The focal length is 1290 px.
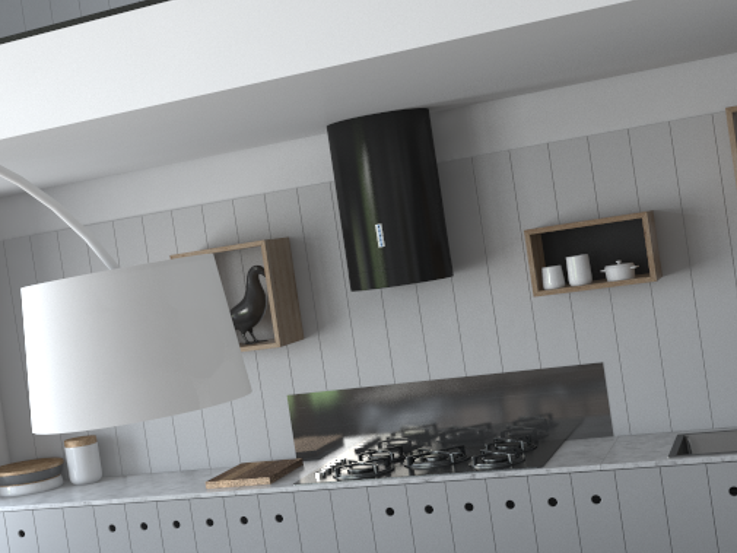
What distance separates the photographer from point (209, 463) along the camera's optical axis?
5835 millimetres

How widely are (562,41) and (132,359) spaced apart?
2.00 metres

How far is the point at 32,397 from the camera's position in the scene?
97.1 inches

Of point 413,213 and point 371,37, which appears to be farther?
point 413,213

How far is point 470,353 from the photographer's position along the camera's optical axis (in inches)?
215

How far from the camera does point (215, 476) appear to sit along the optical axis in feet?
18.4

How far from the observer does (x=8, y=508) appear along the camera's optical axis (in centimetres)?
551

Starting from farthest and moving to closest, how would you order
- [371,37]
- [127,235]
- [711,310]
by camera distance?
[127,235] > [711,310] > [371,37]

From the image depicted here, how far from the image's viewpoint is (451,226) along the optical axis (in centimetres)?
544

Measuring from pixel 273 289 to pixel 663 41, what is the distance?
188cm

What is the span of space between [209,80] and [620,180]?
6.99 ft

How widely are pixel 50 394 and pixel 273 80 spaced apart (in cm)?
150

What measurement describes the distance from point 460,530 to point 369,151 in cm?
149

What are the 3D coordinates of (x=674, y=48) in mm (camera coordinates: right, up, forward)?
(1022, 772, 4606)

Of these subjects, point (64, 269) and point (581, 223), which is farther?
point (64, 269)

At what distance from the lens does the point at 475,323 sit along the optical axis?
5441 mm

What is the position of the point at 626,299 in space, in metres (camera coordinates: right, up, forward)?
(1.00, -0.09, 5.26)

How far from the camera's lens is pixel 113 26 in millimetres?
3742

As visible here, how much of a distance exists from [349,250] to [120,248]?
1.27 m

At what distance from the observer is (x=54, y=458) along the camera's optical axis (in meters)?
6.00

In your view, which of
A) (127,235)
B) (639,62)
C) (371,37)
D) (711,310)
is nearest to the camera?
(371,37)

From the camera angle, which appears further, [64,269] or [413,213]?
[64,269]

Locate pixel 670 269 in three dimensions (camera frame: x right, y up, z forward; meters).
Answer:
(1.15, 0.03, 5.21)
